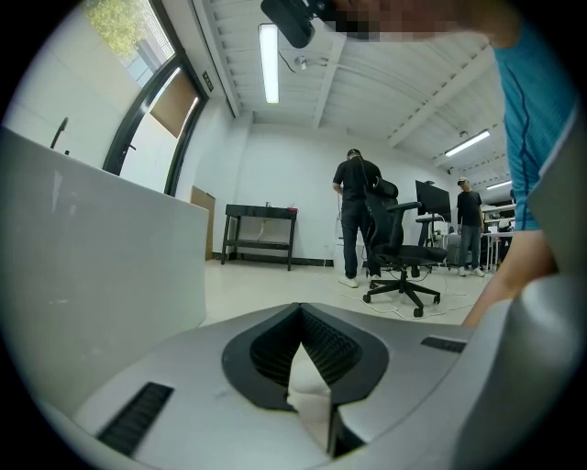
Of point <387, 146> and point <385, 194>, the one with the larger depth is point <387, 146>.
Of point <351, 270> and point <331, 297>, the one with the larger depth is point <351, 270>.
From the look of it, point <247, 151> is 7.3 ft from the camera.
Point <237, 231> appears at a camera distance of 7.3 ft.
From the look of it, point <221, 149> is 6.3 ft from the camera.
